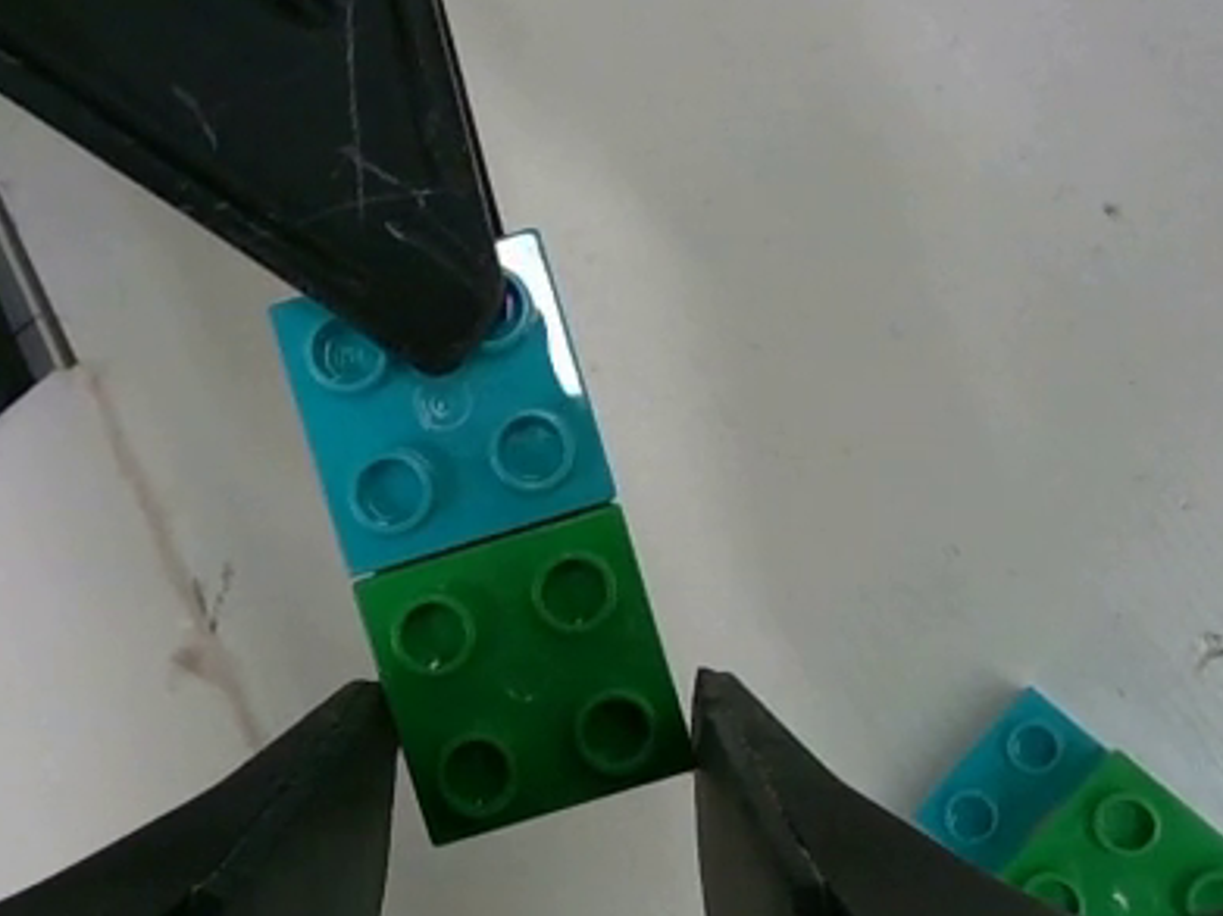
Side to side, the width of the green brick at pixel (520, 645) is about 3.0 cm.
The 3D distance between the green brick at pixel (520, 645) and the small teal brick at pixel (436, 464) comes to 2.2 cm.
